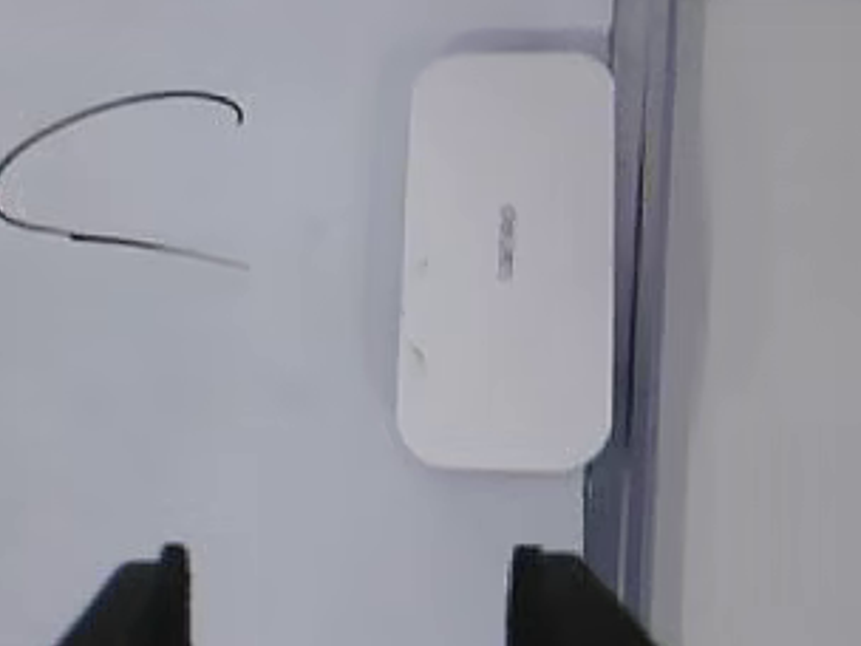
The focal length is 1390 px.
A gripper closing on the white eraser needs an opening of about 6.0 cm.
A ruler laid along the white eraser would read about 12.9 cm.
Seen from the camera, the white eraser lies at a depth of 39.7 cm.
